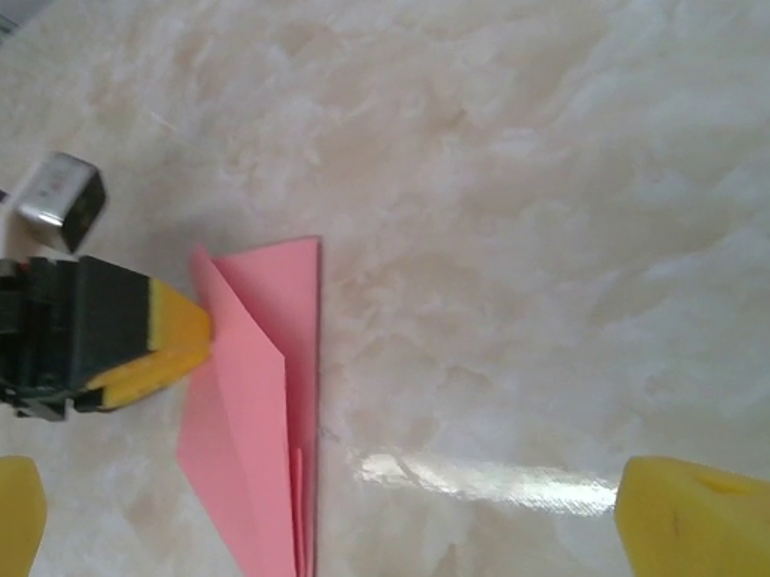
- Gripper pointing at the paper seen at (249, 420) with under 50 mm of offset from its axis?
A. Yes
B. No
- B. No
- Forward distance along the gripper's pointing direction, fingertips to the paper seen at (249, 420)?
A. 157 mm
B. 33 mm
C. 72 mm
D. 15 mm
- A. 157 mm
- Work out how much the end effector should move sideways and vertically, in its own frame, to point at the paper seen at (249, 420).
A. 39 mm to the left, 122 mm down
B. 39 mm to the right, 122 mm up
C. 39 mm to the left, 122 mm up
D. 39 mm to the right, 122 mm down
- A. 39 mm to the left, 122 mm down
